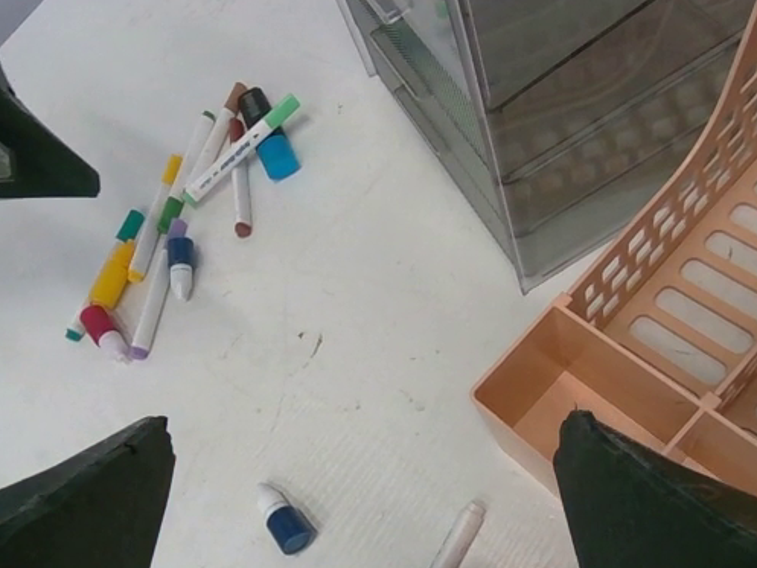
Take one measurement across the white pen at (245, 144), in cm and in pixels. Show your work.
Physical size ≈ 12.3 cm
Endpoints: (185, 201), (296, 97)
Apparent size = √((296 − 185)² + (201 − 97)²) = 152 px
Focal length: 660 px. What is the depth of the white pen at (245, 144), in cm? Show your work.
Depth = focal length × physical size ÷ apparent size = 660 × 12.3 ÷ 152 = 53.4 cm
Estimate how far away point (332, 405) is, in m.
0.436
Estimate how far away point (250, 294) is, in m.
0.495
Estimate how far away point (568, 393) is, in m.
0.387
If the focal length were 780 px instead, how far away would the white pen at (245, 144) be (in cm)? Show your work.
Depth = focal length × physical size ÷ apparent size = 780 × 12.3 ÷ 152 = 63.1 cm
